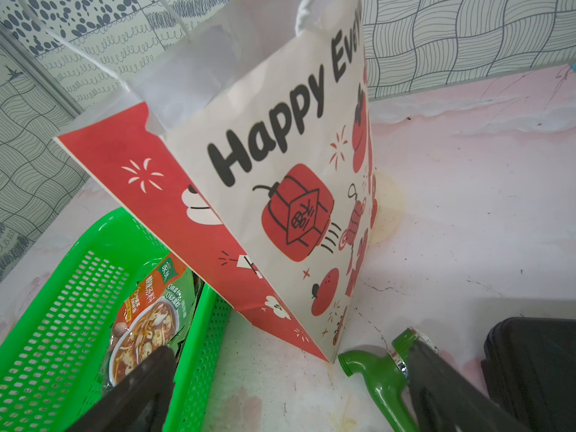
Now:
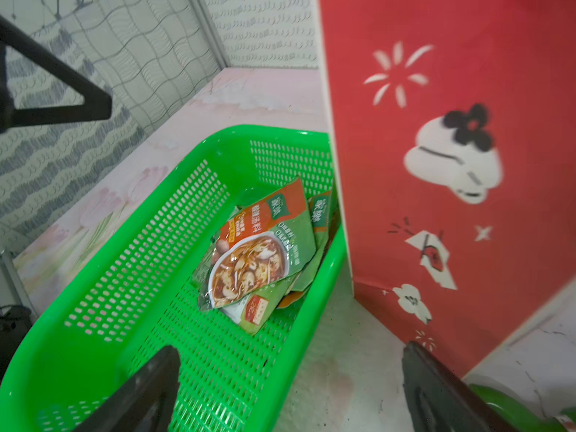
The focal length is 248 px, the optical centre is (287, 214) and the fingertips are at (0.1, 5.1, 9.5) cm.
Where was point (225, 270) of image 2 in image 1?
[126, 350]
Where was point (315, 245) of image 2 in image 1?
[194, 294]
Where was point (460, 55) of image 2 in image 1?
[165, 158]
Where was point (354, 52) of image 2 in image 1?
[110, 169]
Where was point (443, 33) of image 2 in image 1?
[149, 150]
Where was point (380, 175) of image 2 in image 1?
[185, 230]
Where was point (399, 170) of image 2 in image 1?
[192, 224]
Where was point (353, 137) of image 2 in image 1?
[149, 214]
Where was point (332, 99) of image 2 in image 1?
[117, 196]
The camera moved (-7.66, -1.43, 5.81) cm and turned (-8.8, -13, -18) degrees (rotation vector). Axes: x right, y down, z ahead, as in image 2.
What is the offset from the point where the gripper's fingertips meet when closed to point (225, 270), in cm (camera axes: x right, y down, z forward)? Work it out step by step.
In image 1: (126, 350)
Lens distortion: small
Corrected for the turn = (126, 350) rotated by (8.8, 13, 18) degrees = (180, 254)
Disparity in x = 180 − 225 = -45 px
Pixels from centre = 180 − 287 = -107 px
Depth = (focal length × move right − pixels from centre × move ahead) / disparity = (248 × (-7.66) − (-107) × 5.81) / (-45) = (-1899.68 − (-621.67)) / (-45) = -1278.01 / (-45) = 28.4 cm
Right of the camera ≈ -7.1 cm
Down from the camera ≈ 5.9 cm
Offset = (right, down, depth) − fingertips = (-7.1, 5.9, 28.4) − (0.1, 5.1, 9.5) = (-7.2, 0.8, 18.9) cm
Between the fingers? no
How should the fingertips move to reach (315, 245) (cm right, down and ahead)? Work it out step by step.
In image 1: (194, 294)
Lens distortion: small
Corrected for the turn = (194, 294) rotated by (8.8, 13, 18) degrees = (243, 229)
Disparity in x = 243 − 315 = -72 px
Pixels from centre = 243 − 287 = -44 px
Depth = (focal length × move right − pixels from centre × move ahead) / disparity = (248 × (-7.66) − (-44) × 5.81) / (-72) = (-1899.68 − (-255.64)) / (-72) = -1644.04 / (-72) = 22.8 cm
Right of the camera ≈ 2.6 cm
Down from the camera ≈ 2.6 cm
Offset = (right, down, depth) − fingertips = (2.6, 2.6, 22.8) − (0.1, 5.1, 9.5) = (2.5, -2.5, 13.3) cm
Between the fingers? no
